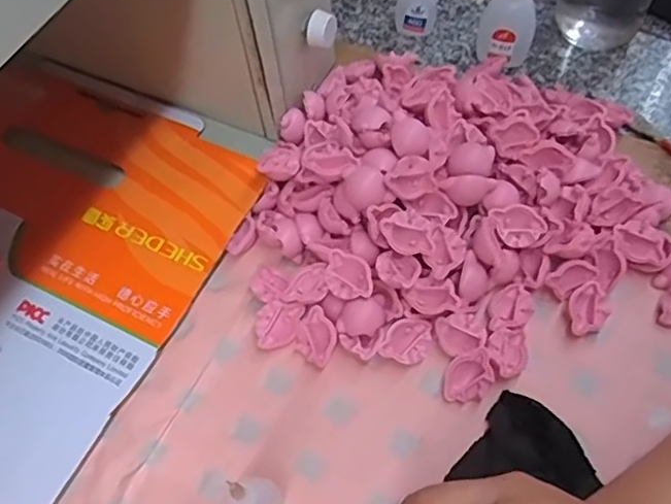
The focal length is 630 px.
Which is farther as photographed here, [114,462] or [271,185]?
[271,185]

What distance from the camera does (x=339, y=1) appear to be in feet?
1.934

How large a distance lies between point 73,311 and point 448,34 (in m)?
0.387

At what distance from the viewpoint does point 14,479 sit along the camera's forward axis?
0.369m

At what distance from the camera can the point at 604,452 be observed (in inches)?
14.42

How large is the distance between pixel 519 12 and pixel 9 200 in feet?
1.358

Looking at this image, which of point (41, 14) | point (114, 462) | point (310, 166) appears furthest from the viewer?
point (310, 166)

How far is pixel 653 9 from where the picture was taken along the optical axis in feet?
1.769

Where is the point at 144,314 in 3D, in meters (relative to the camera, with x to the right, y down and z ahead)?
(-0.126, 0.042, 0.414)

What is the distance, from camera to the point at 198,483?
37.0cm

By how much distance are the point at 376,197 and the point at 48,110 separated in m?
0.284

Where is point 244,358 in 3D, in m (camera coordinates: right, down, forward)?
(-0.060, 0.071, 0.413)

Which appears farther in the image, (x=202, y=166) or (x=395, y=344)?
(x=202, y=166)

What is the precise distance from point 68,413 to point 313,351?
157mm

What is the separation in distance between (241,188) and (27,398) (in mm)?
198

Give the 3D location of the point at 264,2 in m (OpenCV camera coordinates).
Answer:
(-0.044, -0.153, 0.397)

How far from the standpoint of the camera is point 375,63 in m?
0.516

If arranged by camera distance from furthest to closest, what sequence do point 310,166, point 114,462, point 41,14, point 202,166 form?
point 202,166 > point 310,166 > point 114,462 > point 41,14

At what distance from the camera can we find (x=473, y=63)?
1.785 ft

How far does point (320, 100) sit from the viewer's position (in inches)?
19.34

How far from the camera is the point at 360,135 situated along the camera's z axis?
433mm

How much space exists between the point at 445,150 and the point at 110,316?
248mm

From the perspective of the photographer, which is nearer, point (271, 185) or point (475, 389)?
point (475, 389)
